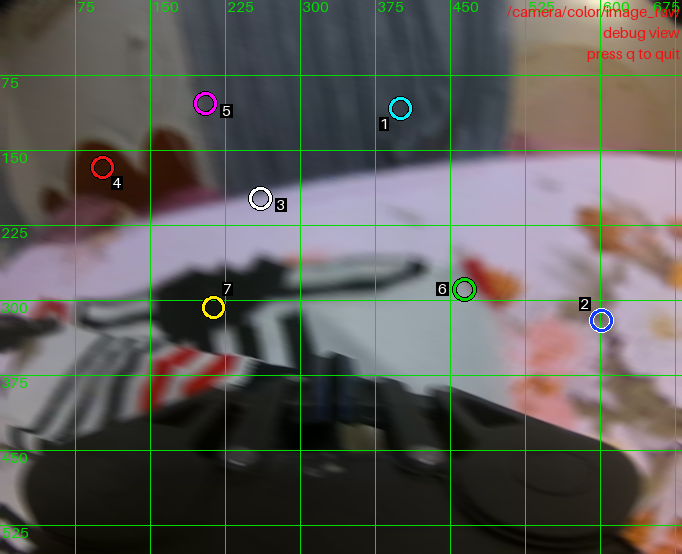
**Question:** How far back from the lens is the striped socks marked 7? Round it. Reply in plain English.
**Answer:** The striped socks marked 7 lies at roughly 27 centimetres from the camera.

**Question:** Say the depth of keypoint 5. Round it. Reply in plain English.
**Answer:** In camera coordinates, keypoint 5 has a depth of 122 centimetres.

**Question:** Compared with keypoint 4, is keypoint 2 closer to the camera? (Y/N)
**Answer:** Y

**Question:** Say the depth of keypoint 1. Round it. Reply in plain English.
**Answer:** Keypoint 1 lies at roughly 121 centimetres from the camera.

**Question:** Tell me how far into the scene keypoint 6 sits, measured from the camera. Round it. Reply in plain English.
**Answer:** Keypoint 6 appears at a camera distance of 22 centimetres.

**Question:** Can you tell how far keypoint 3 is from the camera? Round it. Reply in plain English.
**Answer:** Keypoint 3 is at a depth of 47 centimetres.

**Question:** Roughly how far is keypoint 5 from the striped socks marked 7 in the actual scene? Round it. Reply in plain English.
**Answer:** The actual distance between keypoint 5 and the striped socks marked 7 is close to 140 centimetres.

